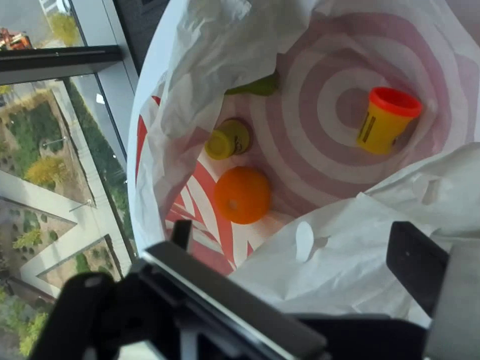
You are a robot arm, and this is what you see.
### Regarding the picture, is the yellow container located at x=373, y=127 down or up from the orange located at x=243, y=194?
Up.

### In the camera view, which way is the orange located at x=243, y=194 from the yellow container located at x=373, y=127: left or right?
Left.

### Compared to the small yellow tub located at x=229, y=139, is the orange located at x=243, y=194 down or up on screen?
Down.

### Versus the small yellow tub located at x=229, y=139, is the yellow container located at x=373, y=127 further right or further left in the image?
Right.

